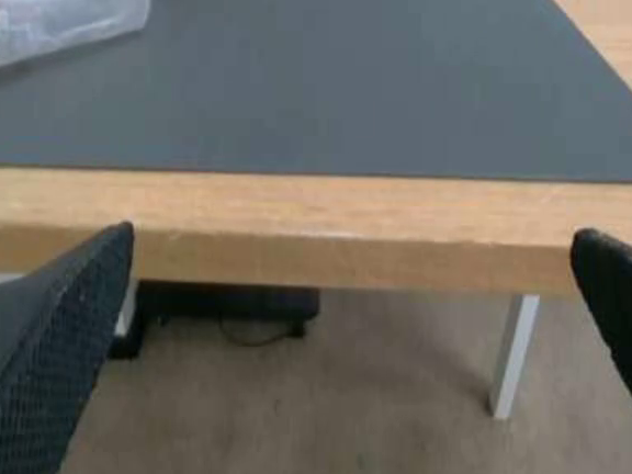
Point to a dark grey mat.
<347, 51>
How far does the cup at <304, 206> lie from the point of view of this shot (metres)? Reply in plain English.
The camera can't see the cup from here.
